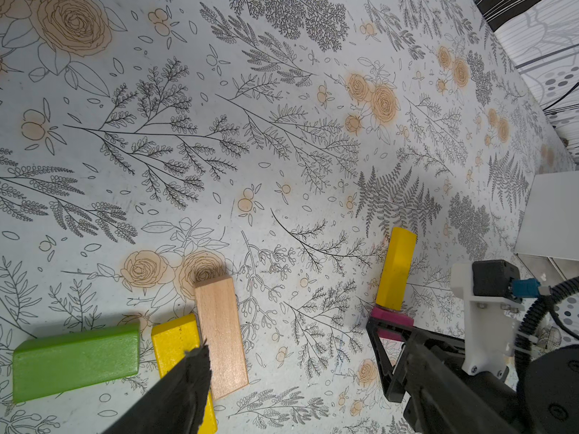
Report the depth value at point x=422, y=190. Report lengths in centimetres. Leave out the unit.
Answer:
32.3
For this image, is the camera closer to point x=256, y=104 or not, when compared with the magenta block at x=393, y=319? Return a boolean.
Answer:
true
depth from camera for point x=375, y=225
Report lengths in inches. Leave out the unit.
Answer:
11.4
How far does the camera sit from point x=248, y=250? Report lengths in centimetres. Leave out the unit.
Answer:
22.3
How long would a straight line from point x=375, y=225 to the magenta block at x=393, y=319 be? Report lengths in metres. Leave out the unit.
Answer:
0.104
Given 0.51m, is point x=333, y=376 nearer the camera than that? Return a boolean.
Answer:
true
